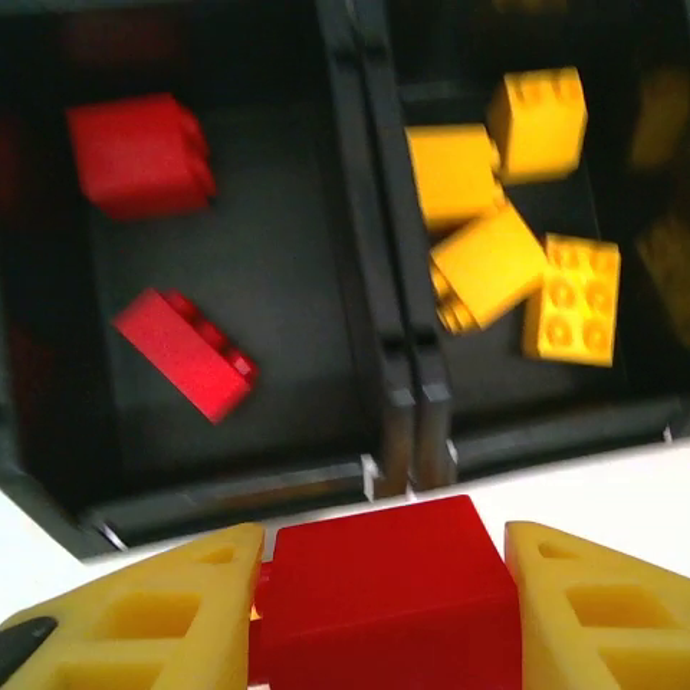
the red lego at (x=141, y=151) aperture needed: 1.9 inches
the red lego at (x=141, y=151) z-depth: 8.0 inches
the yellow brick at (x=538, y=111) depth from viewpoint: 8.8 inches
